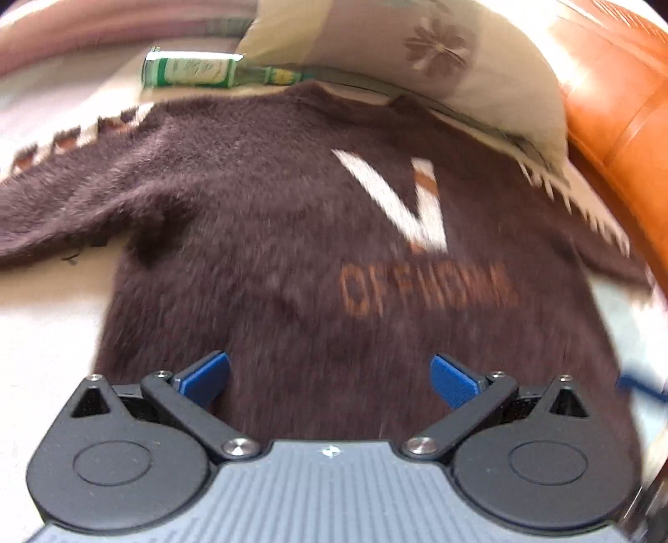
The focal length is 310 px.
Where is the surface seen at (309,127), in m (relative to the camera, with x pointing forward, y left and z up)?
(0.290, 0.023, 0.153)

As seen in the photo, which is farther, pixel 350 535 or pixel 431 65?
pixel 431 65

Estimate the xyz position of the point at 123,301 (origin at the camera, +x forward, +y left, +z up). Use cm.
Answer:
(13.6, 11.0, -1.3)

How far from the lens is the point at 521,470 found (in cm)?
4.6

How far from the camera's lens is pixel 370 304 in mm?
183

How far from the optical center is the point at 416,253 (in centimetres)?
22.0

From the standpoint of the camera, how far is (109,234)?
0.536ft

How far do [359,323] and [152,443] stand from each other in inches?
5.20

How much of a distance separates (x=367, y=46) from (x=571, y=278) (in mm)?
415

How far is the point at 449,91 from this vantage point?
41.5cm

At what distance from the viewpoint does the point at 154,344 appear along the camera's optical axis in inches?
5.18

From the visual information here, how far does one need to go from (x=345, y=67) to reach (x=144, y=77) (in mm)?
296

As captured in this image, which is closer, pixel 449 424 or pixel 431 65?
pixel 449 424

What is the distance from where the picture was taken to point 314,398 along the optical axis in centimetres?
14.1

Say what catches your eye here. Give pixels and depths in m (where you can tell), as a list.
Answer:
- flowered pillow [418,46]: 0.365 m
- orange-brown headboard [618,105]
- fuzzy dark brown sweater [259,251]: 0.184 m
- green bottle [196,73]: 0.311 m

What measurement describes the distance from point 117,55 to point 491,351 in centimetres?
74.1

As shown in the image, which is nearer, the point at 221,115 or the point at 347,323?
the point at 347,323

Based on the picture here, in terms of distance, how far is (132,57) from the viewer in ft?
1.22
